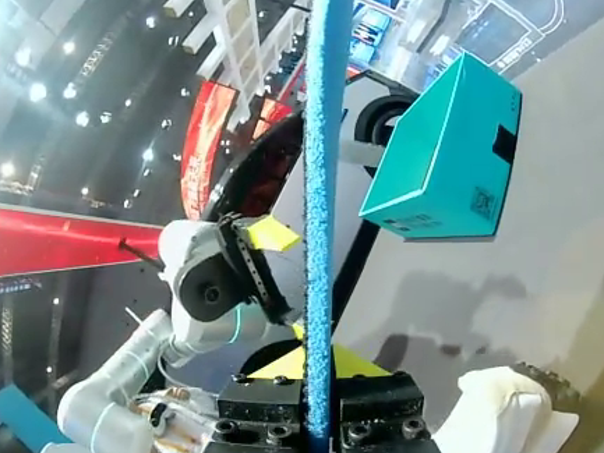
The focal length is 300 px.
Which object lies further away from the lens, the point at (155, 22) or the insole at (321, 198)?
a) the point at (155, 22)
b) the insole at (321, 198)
a
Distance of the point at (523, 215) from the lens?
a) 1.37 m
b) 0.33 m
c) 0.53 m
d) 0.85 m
b
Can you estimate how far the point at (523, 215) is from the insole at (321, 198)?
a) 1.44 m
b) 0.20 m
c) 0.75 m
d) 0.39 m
d
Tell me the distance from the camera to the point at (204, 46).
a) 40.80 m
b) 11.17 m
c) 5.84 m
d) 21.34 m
c
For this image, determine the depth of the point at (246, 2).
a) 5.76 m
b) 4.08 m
a
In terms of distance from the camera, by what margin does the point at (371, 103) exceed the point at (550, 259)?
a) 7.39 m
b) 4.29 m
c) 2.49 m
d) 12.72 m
c
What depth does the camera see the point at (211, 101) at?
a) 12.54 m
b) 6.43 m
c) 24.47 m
b
